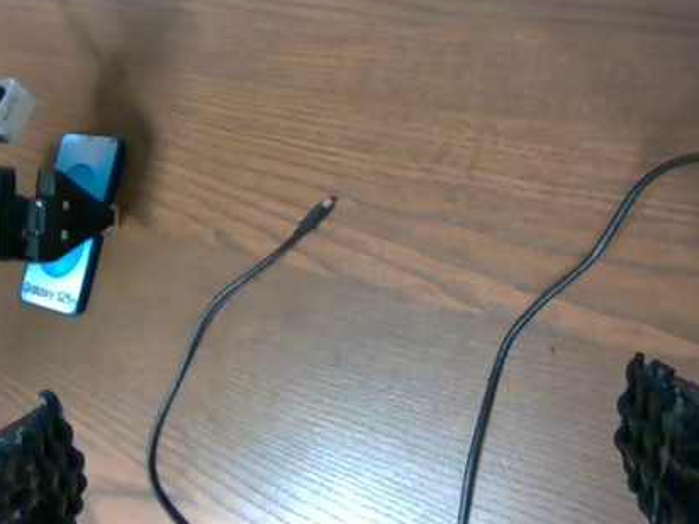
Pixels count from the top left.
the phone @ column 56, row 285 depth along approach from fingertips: 0.33 m
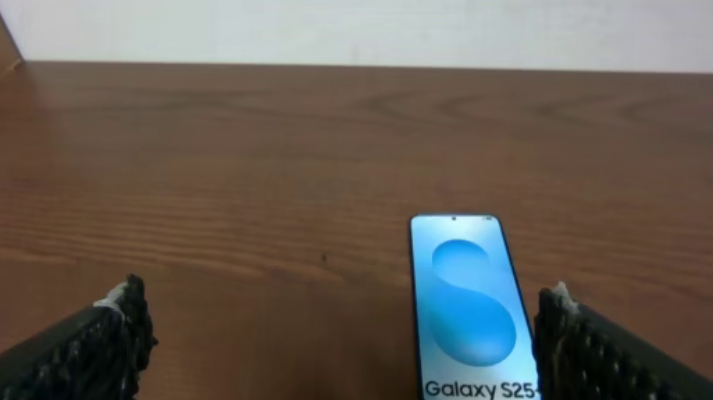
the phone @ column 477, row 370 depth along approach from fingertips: 0.12 m
